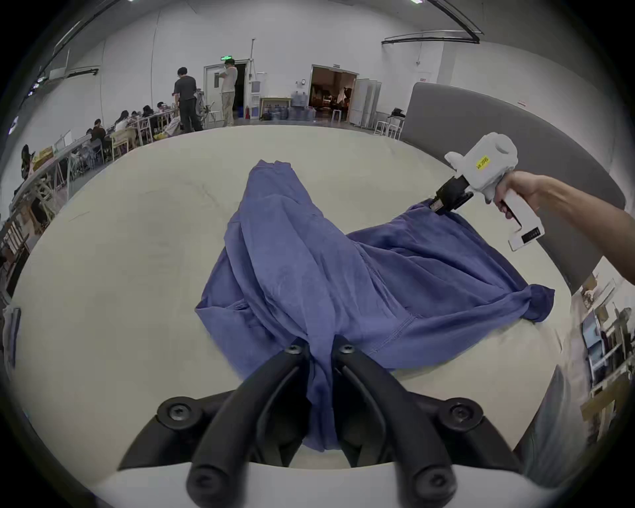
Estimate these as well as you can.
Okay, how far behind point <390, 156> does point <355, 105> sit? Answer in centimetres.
448.2
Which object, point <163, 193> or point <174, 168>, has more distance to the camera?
point <174, 168>
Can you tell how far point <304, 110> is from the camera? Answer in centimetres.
468.6
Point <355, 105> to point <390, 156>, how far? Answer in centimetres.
665.5
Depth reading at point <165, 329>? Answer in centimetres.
13.5
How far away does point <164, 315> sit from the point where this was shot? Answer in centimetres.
14.4
